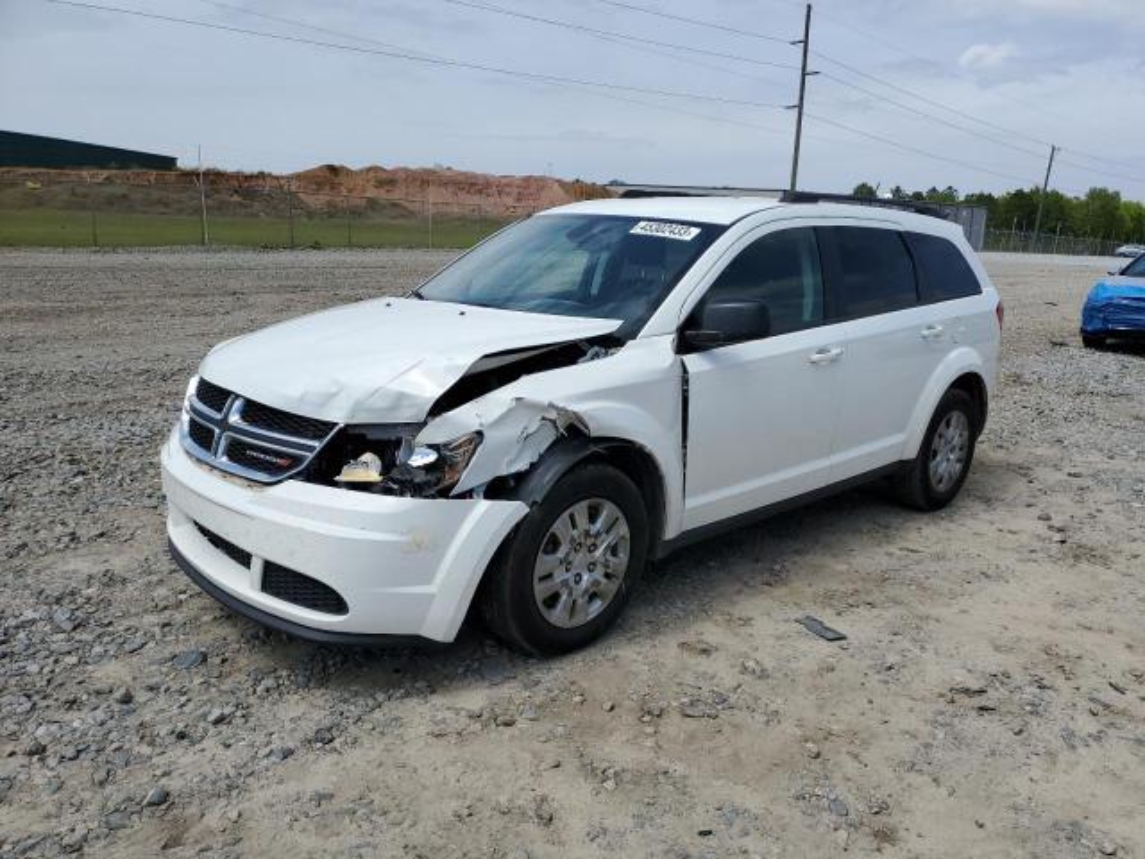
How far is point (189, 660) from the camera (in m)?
3.852
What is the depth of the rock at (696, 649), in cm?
415.6
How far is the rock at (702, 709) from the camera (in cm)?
365.1
